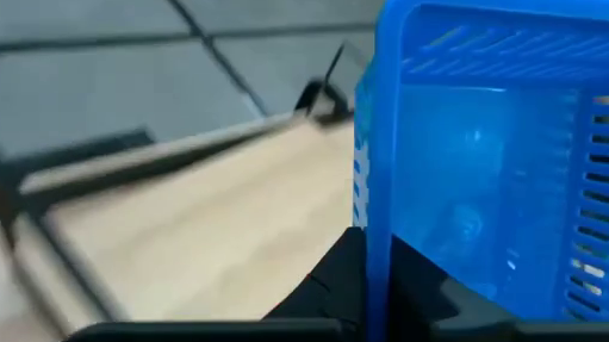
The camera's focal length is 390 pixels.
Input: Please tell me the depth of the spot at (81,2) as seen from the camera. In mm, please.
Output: 1973 mm
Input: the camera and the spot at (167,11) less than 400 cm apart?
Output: yes
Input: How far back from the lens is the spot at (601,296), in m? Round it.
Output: 0.18 m
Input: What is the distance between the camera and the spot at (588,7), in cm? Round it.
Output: 8 cm
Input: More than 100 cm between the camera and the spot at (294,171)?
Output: no
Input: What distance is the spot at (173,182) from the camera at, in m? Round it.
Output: 0.45 m
